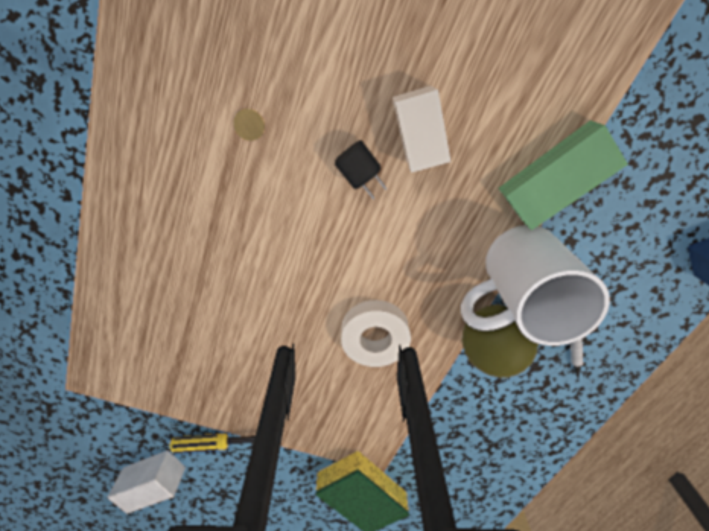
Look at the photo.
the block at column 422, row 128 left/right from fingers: right: 5.4 centimetres
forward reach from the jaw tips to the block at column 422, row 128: 20.0 centimetres
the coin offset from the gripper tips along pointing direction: 23.0 centimetres
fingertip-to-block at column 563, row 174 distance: 26.9 centimetres
